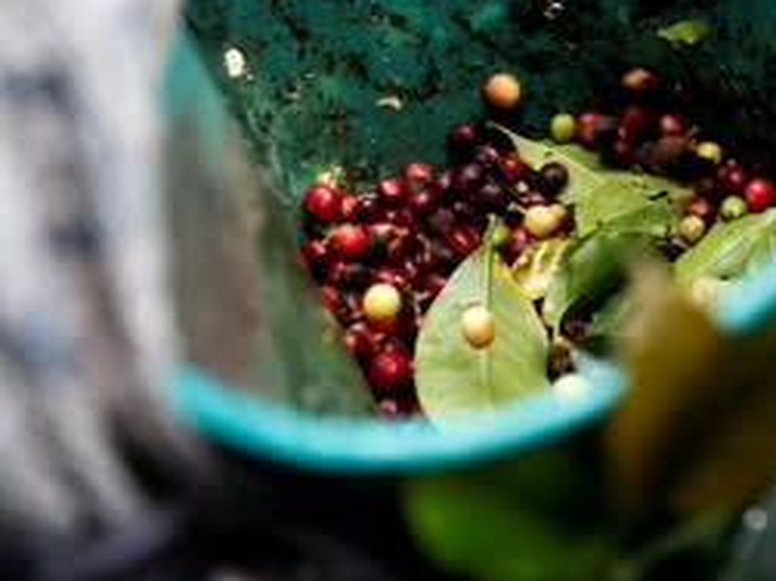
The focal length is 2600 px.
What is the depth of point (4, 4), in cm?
59.2
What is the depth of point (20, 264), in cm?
58.3
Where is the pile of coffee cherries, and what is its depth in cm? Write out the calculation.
Location: (505, 205)
Edges: (319, 285), (703, 137)
Size in the image = sqrt((703 - 319)^2 + (285 - 137)^2) = 412 px
Actual size: about 16.4 cm
Distance = focal length * actual size / size in the image = 2600 * 16.4 / 412 = 103.5 cm
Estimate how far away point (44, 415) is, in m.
0.586
